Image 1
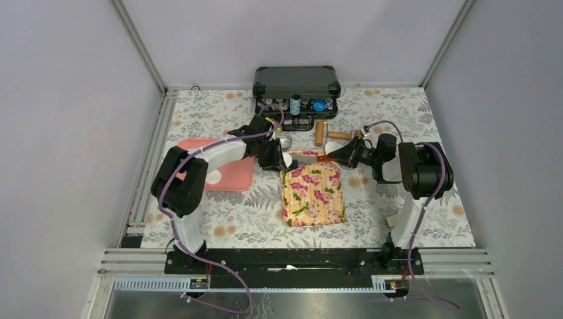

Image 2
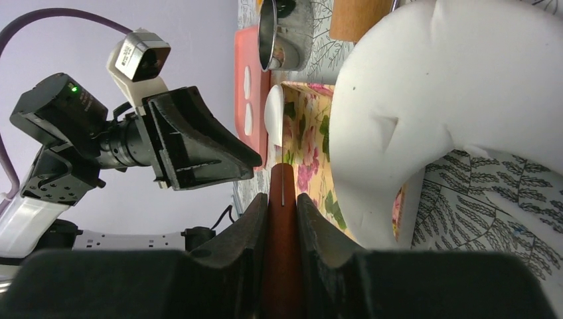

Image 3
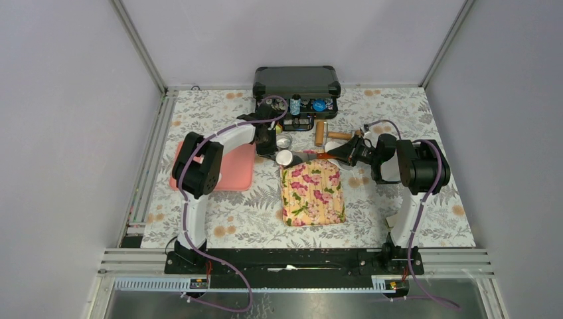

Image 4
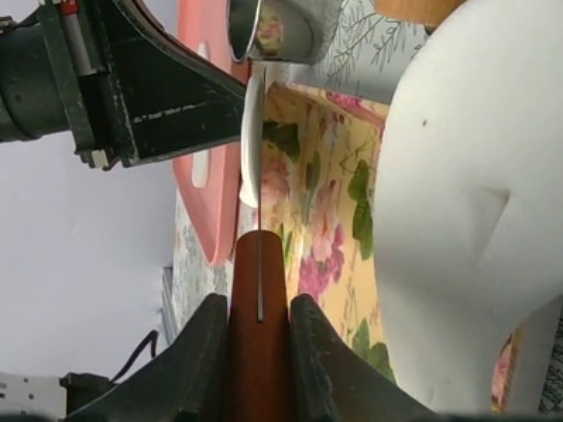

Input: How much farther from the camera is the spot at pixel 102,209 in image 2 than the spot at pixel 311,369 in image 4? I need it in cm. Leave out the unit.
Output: 76
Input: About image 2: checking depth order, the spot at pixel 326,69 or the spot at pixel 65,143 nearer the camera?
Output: spot at pixel 326,69
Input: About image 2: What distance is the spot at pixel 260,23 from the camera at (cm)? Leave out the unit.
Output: 30
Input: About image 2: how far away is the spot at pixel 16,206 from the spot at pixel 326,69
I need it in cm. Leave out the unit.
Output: 42
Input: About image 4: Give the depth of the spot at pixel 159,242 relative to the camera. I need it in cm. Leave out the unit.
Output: 92
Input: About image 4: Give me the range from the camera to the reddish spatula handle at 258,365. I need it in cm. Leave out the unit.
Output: 12
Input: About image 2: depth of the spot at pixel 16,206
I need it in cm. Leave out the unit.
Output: 36
